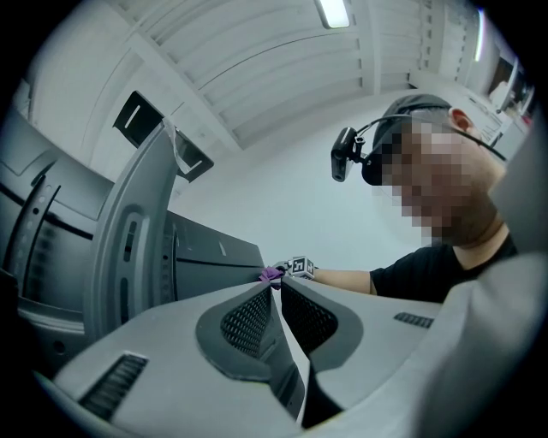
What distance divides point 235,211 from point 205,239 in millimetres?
743

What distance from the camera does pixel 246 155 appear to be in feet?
3.961

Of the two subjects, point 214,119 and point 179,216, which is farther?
point 214,119

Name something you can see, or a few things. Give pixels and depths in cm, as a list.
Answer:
- screen (214, 252): 34.3 cm
- cloth (271, 275): 48.8 cm

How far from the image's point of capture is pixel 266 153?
111.7 centimetres

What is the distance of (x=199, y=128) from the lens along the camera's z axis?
1.049 meters

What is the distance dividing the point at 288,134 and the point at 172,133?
116.0 cm

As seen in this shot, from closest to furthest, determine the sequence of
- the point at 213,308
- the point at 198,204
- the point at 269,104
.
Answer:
the point at 213,308 → the point at 269,104 → the point at 198,204

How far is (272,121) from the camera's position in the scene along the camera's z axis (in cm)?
120.6

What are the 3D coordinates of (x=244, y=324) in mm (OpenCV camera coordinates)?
(-21, 72, 72)

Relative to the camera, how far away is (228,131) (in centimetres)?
110.2

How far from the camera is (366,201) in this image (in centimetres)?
72.1

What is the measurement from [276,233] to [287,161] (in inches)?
23.68

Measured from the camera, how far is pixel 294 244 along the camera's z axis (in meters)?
0.811

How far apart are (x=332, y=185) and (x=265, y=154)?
668 millimetres

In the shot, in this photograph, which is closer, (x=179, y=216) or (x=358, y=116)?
(x=179, y=216)

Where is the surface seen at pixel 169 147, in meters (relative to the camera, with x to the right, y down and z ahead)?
(-0.188, -0.127, 0.176)

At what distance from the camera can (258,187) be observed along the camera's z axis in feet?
3.406
